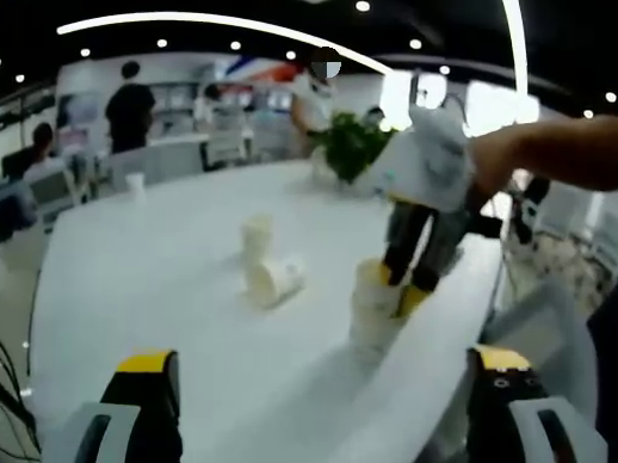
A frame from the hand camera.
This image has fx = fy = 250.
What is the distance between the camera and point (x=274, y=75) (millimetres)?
Point (x=274, y=75) sits about 6055 millimetres away.
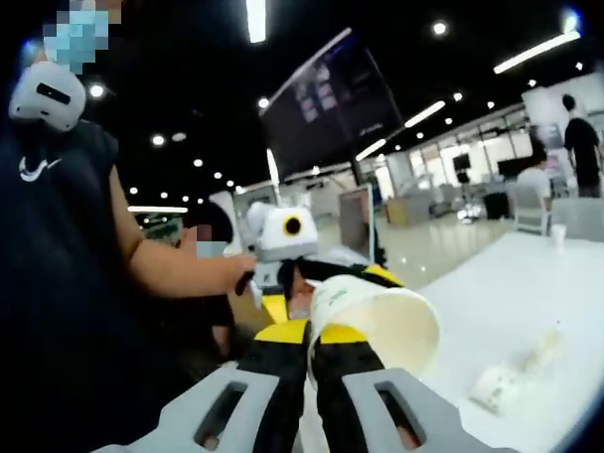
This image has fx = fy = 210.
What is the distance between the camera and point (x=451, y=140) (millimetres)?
Point (x=451, y=140) sits about 5250 millimetres away.
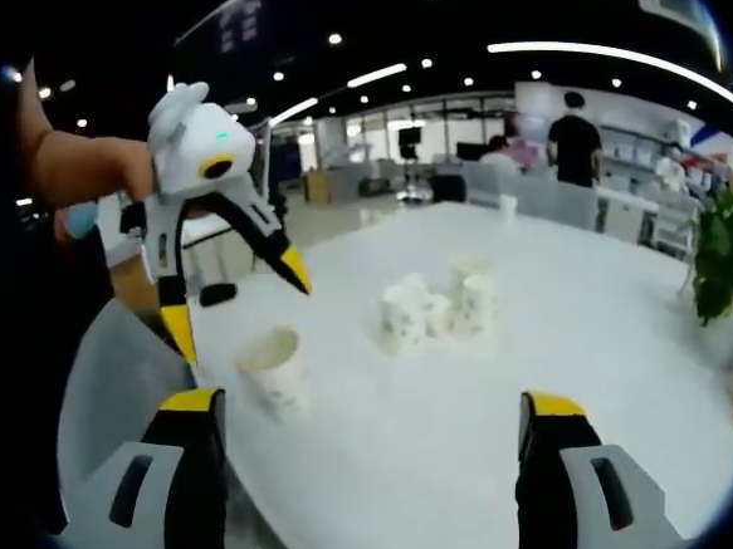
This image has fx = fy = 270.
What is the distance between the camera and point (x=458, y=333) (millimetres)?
Point (x=458, y=333) sits about 401 millimetres away.
